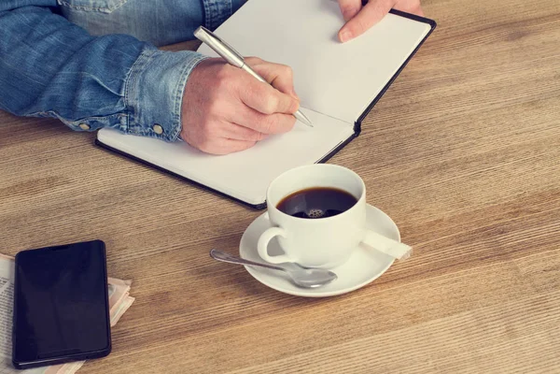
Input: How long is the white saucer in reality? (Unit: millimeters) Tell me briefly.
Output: Probably 123mm.
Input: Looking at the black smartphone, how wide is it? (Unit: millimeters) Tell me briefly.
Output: roughly 79mm
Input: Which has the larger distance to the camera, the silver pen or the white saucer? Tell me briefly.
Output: That's the silver pen.
